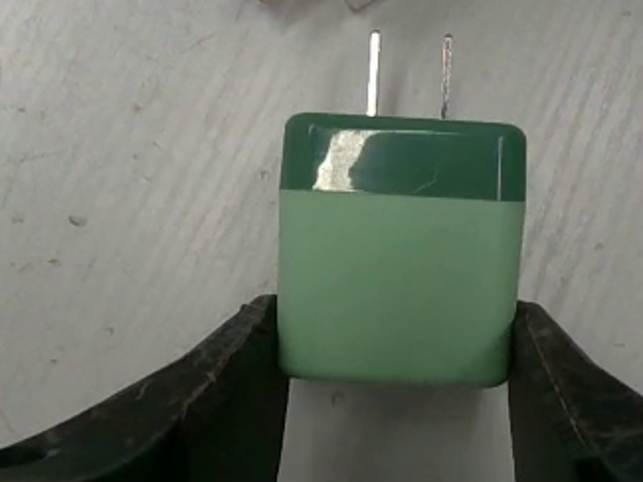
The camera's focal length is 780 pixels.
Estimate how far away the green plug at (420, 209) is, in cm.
13.2
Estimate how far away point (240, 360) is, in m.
0.11
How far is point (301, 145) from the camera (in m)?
0.13
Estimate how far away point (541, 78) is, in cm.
17.3
